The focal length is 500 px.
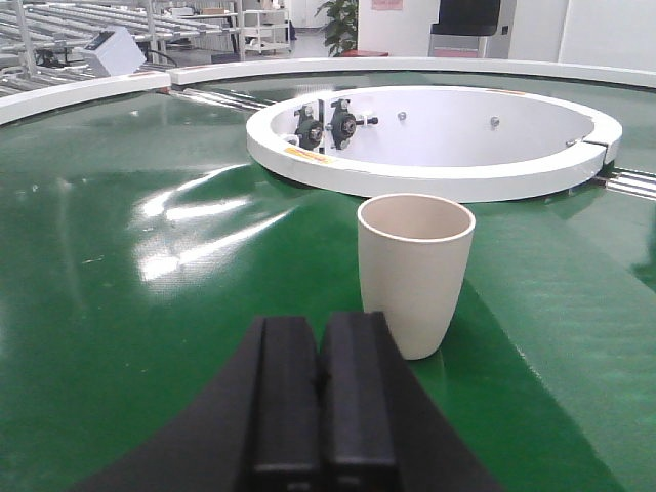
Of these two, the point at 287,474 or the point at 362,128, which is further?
the point at 362,128

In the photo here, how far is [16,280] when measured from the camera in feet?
1.482

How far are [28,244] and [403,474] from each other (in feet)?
1.768

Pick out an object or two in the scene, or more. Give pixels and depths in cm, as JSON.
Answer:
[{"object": "cream cup", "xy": [416, 272], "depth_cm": 31.0}]

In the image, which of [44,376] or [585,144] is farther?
[585,144]

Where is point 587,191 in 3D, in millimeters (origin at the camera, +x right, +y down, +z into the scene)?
(339, -41, 643)

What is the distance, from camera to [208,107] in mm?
1111

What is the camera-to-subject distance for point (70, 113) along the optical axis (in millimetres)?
1048

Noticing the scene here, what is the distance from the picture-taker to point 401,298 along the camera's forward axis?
12.69 inches

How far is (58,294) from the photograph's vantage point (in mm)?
431

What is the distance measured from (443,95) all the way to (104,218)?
30.48 inches

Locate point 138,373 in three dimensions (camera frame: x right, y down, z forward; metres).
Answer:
(-0.122, 0.102, 0.344)

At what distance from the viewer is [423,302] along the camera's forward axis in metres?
0.323

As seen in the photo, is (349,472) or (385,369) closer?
(349,472)

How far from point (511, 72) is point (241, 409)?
1589 millimetres

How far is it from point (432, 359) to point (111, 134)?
0.745 m

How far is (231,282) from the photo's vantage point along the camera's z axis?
0.448 metres

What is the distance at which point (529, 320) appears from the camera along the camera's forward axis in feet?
1.301
